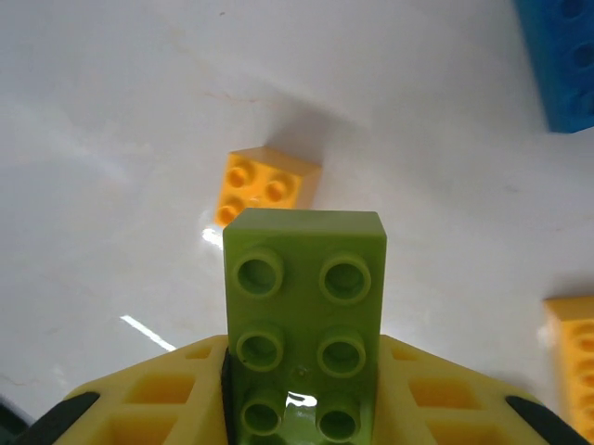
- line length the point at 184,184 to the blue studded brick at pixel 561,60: 171 millimetres
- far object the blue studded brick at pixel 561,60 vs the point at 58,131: The point at 58,131
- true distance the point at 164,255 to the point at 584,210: 207 millimetres
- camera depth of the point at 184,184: 196 millimetres
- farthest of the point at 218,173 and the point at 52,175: The point at 52,175
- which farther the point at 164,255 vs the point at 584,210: The point at 164,255
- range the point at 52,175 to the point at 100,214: 39 millimetres
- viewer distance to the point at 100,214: 217 millimetres
